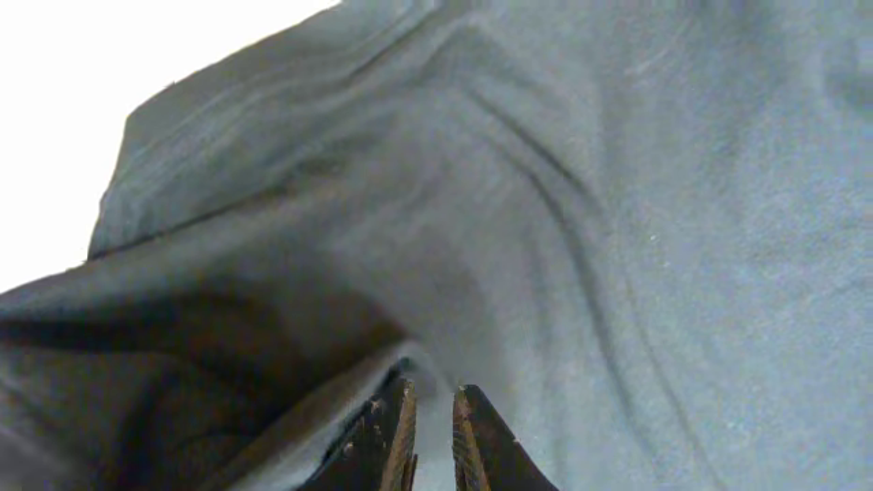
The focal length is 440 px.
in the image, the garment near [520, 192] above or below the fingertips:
above
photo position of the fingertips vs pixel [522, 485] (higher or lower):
higher
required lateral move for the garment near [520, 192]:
right
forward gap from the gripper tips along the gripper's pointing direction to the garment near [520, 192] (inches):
4.0
